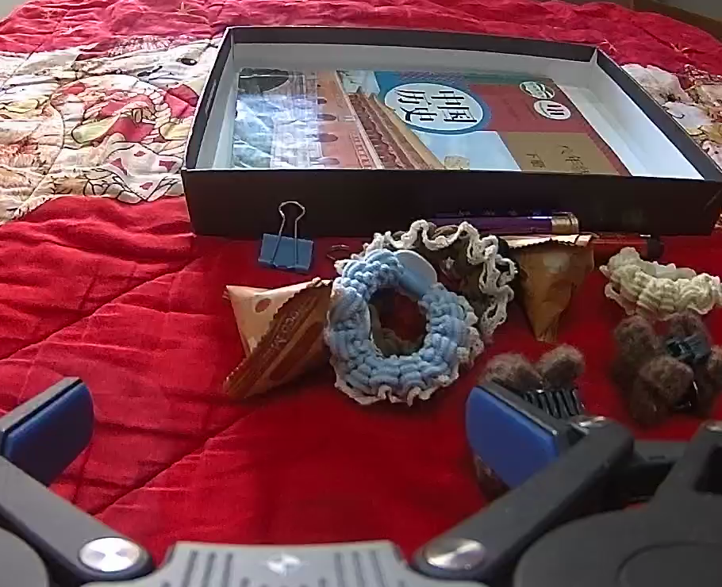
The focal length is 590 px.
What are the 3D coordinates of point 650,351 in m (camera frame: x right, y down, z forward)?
(0.123, 0.026, 0.228)

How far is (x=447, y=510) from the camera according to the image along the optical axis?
0.657 ft

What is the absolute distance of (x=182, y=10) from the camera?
0.554m

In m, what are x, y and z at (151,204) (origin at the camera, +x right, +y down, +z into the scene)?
(-0.118, -0.050, 0.317)

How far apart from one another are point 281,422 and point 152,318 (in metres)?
0.080

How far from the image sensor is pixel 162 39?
50.2 cm

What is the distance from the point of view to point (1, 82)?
434 millimetres

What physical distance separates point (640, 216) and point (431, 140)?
14.5cm

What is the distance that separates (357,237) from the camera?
1.002 ft

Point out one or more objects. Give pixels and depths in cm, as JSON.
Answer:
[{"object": "book", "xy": [435, 119], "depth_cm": 39.7}, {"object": "light-blue crocheted scrunchie", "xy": [398, 326], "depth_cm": 25.2}, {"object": "purple pen", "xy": [498, 223], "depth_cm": 28.3}, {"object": "cream scrunchie", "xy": [661, 281], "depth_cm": 25.4}, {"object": "blue binder clip", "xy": [286, 247], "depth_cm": 28.8}, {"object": "shallow box", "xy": [451, 205], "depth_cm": 29.7}]

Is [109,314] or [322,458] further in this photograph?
[109,314]

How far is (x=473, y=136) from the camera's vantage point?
38.5cm

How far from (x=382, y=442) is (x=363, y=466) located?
1.3cm

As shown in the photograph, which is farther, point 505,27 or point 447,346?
point 505,27

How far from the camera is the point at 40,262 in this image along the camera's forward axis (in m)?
0.272

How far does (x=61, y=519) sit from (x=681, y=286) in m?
0.266

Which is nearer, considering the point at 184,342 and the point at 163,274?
the point at 184,342

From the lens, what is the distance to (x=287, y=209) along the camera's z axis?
289mm
